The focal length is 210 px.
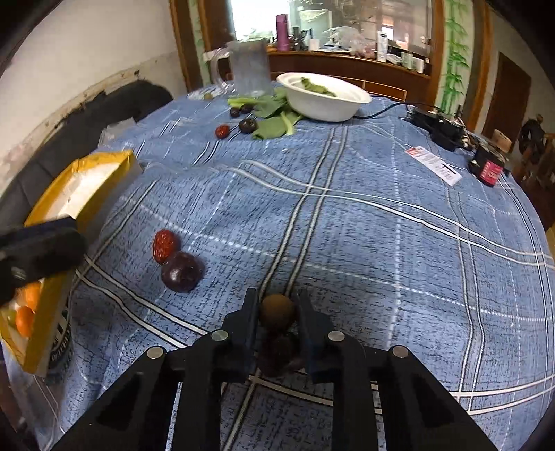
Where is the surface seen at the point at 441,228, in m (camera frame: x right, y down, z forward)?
(0.157, -0.010, 0.154)

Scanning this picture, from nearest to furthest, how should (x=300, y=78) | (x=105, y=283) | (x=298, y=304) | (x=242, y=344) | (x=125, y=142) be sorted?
1. (x=242, y=344)
2. (x=298, y=304)
3. (x=105, y=283)
4. (x=300, y=78)
5. (x=125, y=142)

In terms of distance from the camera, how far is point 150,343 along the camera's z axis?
0.11 metres

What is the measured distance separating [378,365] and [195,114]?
472mm

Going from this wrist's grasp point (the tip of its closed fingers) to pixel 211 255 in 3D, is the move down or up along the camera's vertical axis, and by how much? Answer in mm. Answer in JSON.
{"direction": "up", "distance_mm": 24}

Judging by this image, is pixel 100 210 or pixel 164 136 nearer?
pixel 100 210

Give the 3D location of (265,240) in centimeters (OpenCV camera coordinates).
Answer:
(-0.6, 0.1, 15.9)

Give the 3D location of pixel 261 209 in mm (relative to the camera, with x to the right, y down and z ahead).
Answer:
(-11, -25, 178)

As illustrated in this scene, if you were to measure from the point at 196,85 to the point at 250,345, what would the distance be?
5.536 feet

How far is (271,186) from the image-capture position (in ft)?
0.64

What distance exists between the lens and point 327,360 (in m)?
0.07

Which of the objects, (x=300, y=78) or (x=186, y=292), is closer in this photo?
(x=186, y=292)

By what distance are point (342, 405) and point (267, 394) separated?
66 millimetres

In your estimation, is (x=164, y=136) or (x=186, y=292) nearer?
(x=186, y=292)

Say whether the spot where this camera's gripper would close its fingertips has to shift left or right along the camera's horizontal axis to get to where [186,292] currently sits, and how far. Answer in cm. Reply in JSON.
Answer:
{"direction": "left", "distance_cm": 6.1}

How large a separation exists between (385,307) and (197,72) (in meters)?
1.70

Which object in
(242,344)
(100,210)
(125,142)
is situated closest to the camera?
(242,344)

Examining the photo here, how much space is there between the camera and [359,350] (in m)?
0.07

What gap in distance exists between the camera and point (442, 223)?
15.7 centimetres

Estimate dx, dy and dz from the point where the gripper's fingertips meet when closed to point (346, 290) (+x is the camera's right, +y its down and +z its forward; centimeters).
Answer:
(4.6, -0.3, 0.1)

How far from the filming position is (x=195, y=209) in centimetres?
17.9

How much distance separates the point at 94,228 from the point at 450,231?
1.185 feet

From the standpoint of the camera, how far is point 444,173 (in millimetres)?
207

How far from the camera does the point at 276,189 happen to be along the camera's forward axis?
192mm

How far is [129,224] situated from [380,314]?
0.683 feet

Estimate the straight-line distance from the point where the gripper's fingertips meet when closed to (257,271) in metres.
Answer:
0.02

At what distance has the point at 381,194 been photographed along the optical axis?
0.601 ft
